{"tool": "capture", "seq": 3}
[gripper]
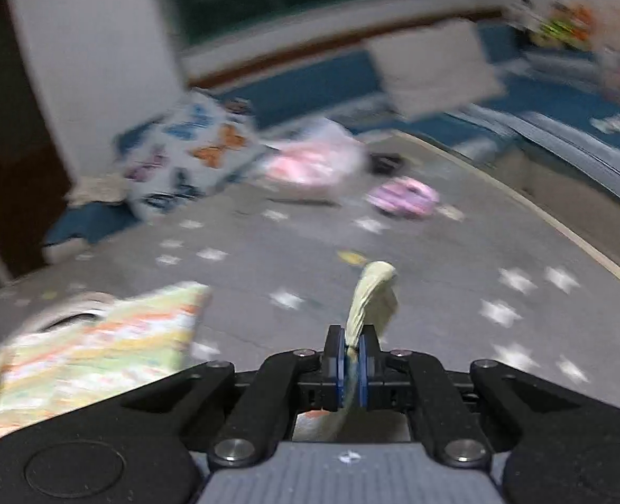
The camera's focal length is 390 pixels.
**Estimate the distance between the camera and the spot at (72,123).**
Around 1.79 m

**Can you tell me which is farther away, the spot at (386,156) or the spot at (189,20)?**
The spot at (189,20)

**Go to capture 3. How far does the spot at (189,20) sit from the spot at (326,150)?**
Around 2.37 m

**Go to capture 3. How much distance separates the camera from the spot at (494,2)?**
Around 2.03 m

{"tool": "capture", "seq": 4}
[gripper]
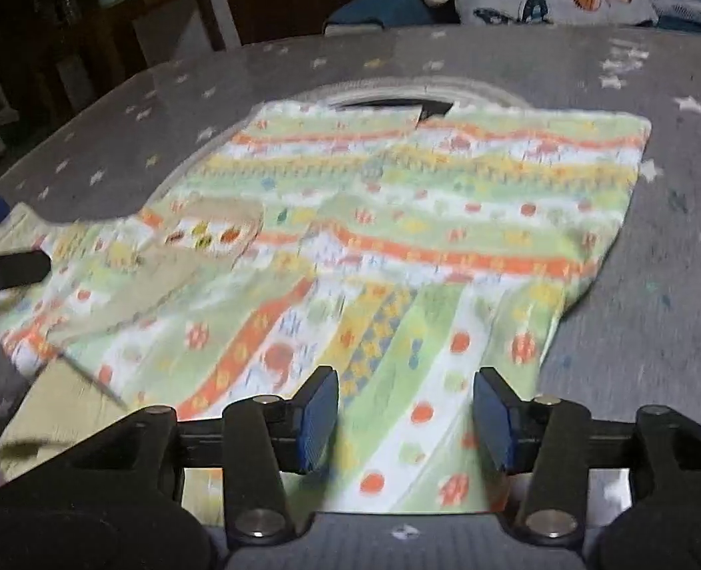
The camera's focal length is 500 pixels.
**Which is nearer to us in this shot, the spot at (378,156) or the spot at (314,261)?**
The spot at (314,261)

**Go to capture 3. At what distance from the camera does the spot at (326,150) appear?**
Around 0.49 m

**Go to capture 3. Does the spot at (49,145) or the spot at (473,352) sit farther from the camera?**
The spot at (49,145)

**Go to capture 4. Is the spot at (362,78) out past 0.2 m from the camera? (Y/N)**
Y

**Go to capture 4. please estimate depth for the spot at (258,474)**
Around 0.07 m

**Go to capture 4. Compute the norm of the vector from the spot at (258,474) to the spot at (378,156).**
Around 0.29 m

